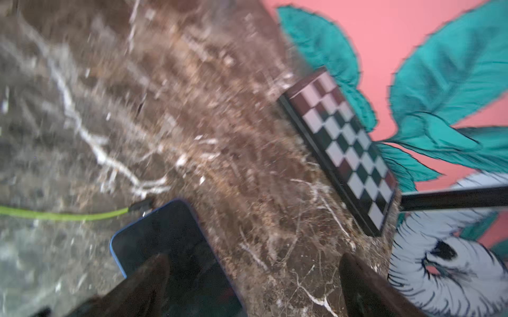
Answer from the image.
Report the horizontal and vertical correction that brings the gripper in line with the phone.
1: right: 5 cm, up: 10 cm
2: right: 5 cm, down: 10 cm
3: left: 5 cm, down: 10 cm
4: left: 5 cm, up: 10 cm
3
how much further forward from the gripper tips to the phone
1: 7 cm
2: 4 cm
2
